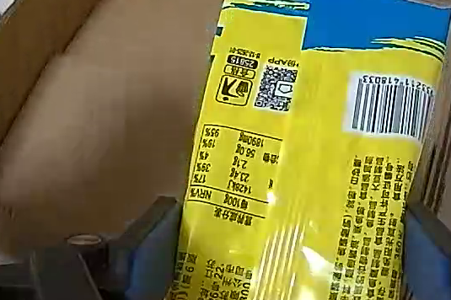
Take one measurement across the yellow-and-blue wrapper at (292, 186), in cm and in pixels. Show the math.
Real span ≈ 5.0 cm
Edge pixels: (189, 168), (403, 206)
Apparent span = √((403 − 189)² + (206 − 168)²) = 217 px
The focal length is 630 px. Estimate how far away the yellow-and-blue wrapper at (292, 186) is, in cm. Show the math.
Distance from the camera = focal length × real span ÷ apparent span = 630 × 5.0 ÷ 217 = 14.5 cm
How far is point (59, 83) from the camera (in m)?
0.37
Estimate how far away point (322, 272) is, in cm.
13.3
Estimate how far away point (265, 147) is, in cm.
14.5
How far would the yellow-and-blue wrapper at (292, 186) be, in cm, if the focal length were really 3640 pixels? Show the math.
Distance from the camera = focal length × real span ÷ apparent span = 3640 × 5.0 ÷ 217 = 83.9 cm
